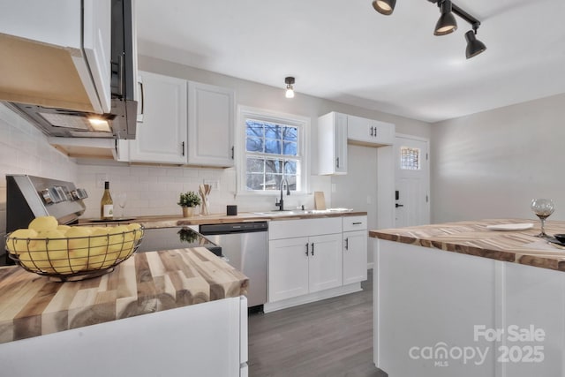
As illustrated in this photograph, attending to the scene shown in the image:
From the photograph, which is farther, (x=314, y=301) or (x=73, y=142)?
(x=314, y=301)

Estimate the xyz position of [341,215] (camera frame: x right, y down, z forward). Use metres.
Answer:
(0.67, 0.31, 3.02)

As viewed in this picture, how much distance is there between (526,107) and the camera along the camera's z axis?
384 centimetres

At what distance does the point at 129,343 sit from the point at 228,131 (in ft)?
7.69

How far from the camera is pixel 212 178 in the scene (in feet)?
9.52

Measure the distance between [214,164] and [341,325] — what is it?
189 centimetres

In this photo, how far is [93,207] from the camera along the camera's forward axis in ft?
7.77

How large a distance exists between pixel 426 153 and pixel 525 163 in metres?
1.42

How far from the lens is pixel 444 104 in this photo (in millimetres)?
4016

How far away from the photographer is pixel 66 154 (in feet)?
6.62

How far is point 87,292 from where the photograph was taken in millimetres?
575

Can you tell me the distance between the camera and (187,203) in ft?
8.09

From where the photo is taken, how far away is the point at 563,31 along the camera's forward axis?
87.2 inches

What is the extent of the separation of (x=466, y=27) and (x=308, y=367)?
2886 millimetres

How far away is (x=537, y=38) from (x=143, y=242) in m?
3.42

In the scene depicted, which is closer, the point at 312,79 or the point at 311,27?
the point at 311,27

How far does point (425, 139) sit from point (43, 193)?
5.38 metres

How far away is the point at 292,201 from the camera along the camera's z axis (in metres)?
3.44

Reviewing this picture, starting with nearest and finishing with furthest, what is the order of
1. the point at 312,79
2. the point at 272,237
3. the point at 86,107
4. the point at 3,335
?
the point at 3,335 → the point at 86,107 → the point at 272,237 → the point at 312,79

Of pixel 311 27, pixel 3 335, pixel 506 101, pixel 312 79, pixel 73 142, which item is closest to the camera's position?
pixel 3 335

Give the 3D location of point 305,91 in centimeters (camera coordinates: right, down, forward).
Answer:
(31, -128, 349)

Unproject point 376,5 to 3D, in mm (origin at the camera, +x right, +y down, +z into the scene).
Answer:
(546, -1062, 1546)

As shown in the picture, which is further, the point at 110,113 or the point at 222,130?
the point at 222,130
